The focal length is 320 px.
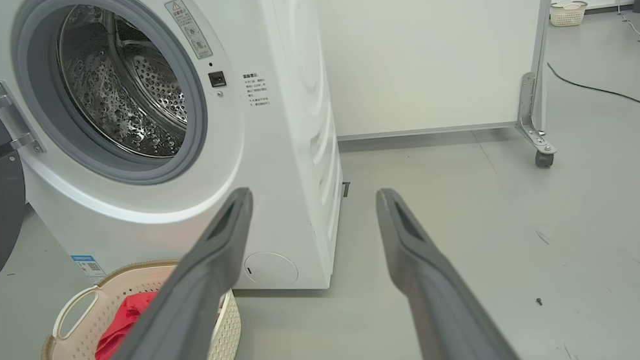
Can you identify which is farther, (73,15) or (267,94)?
(73,15)

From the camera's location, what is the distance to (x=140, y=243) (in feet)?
2.043

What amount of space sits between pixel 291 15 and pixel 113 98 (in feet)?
1.309

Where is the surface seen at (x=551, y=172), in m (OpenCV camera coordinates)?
(0.655, -0.021, 0.936)

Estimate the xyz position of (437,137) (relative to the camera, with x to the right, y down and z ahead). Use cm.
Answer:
(43.9, -16.4, 124.5)

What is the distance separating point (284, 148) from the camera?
477 millimetres

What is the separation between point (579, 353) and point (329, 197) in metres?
0.525

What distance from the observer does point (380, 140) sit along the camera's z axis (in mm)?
1303

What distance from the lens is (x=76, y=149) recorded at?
542mm

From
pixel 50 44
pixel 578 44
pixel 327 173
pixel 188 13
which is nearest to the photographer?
pixel 188 13

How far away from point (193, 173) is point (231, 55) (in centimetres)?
22.6

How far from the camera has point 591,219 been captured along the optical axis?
75.5cm

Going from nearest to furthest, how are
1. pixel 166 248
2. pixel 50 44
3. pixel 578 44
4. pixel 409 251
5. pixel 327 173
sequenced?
pixel 409 251 < pixel 50 44 < pixel 166 248 < pixel 327 173 < pixel 578 44

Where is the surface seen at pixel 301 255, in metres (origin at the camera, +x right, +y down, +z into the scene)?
(-0.040, 0.143, 0.598)

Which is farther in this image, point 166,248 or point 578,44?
point 578,44

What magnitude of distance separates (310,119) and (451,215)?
481 millimetres

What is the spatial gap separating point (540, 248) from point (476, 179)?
0.993ft

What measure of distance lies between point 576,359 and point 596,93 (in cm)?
130.1

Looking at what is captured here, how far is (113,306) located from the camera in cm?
59.3

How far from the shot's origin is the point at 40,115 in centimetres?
51.4

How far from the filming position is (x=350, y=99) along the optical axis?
3.576 ft

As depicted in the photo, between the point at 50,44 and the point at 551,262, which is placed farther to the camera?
the point at 551,262

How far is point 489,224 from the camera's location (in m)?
0.797
